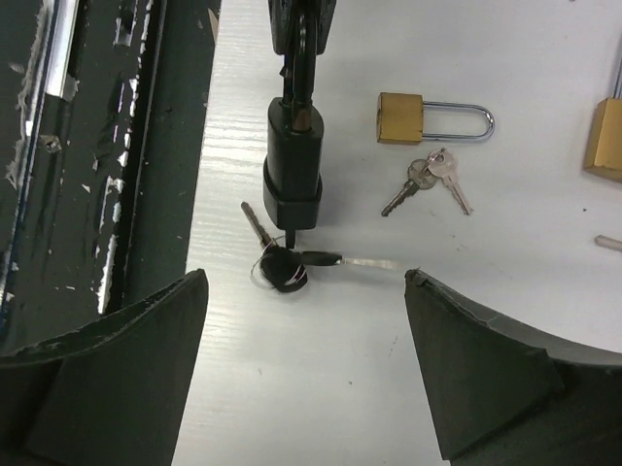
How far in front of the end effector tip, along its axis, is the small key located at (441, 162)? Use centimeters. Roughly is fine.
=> 10 cm forward.
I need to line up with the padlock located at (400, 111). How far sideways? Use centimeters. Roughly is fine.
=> Just about 6 cm to the right.
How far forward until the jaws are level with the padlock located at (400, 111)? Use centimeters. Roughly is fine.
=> About 12 cm along the axis.
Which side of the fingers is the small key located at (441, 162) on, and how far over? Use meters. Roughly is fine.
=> Something like 0.08 m to the right.
